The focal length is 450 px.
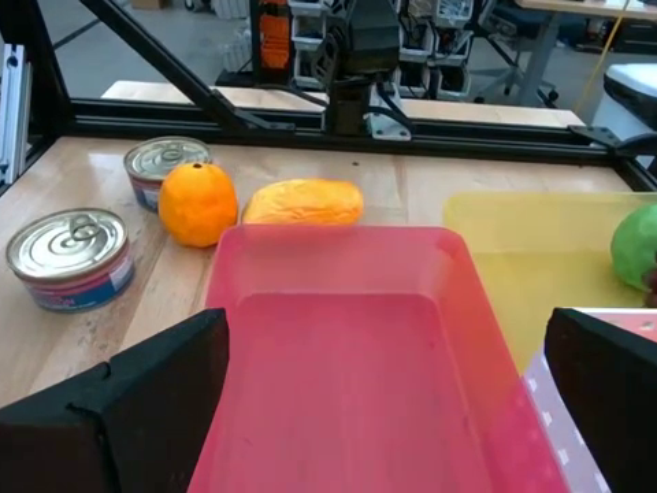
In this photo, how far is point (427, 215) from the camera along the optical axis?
49.3cm

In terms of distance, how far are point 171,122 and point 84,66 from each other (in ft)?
8.63

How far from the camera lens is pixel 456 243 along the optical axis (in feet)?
1.16

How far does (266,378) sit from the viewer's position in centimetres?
32.5

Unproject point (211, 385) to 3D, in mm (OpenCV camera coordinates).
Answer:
(-25, 30, 95)

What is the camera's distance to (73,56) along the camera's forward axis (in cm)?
281.2

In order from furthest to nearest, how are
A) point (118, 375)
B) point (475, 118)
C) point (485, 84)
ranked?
point (485, 84) → point (475, 118) → point (118, 375)

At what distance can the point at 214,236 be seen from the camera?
1.356 ft

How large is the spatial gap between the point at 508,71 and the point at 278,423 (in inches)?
132.97

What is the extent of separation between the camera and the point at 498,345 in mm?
278

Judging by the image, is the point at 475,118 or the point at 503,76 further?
the point at 503,76

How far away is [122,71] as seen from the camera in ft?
8.69

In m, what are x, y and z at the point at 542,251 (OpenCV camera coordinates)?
(0.222, 0.005, 0.449)

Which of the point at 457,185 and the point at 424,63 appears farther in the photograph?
the point at 424,63

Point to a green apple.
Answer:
[649, 247]

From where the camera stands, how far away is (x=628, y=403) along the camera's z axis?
0.250 feet

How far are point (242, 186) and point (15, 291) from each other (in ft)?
0.78

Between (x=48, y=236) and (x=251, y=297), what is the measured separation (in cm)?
17.1
